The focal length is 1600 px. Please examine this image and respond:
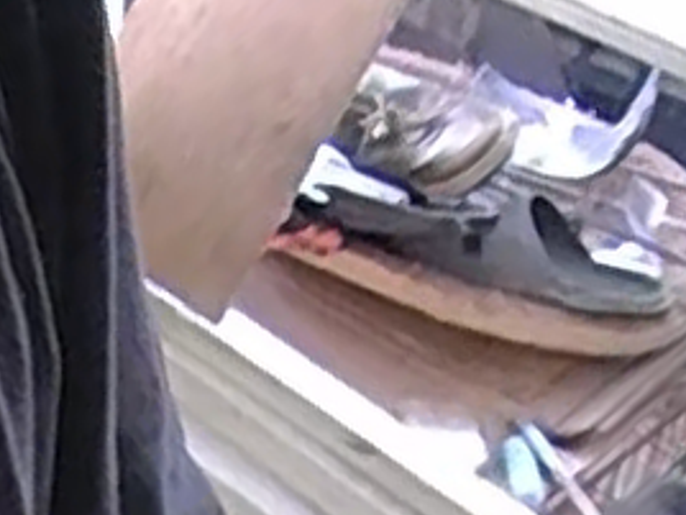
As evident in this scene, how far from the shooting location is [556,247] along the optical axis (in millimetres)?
1401

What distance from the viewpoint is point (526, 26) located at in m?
2.01

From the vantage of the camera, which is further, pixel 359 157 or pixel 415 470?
pixel 359 157

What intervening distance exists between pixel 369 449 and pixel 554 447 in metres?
0.28

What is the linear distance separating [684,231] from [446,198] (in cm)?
22.6

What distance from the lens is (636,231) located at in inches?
58.18

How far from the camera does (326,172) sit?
140.2 cm

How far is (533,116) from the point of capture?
1.51m

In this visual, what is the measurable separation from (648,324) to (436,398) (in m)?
0.19

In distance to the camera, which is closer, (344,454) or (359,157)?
(344,454)

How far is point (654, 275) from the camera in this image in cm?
141.6

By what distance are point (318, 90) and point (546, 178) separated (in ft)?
1.00

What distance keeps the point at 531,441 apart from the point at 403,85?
34.9cm

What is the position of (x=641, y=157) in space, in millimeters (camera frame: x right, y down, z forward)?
(281, -95, 1534)

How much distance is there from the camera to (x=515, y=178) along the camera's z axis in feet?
4.88

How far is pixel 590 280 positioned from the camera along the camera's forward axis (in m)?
1.40

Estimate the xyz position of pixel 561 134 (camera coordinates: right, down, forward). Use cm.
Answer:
(20.0, -11.3, 148.1)

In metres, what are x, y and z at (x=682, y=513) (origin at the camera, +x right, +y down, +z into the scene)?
(0.284, 0.214, 1.383)

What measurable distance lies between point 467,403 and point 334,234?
182 mm

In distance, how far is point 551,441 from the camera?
135.4 cm
